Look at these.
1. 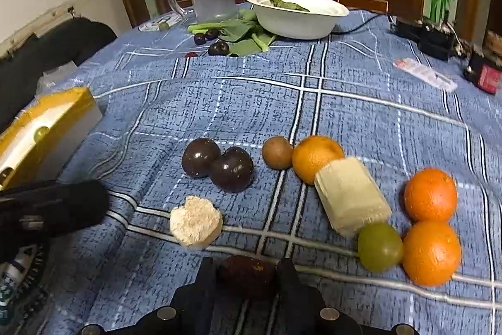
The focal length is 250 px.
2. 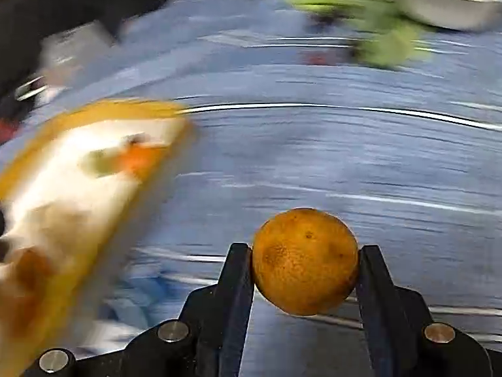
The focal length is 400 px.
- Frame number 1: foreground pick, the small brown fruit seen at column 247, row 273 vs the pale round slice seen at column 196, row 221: small brown fruit
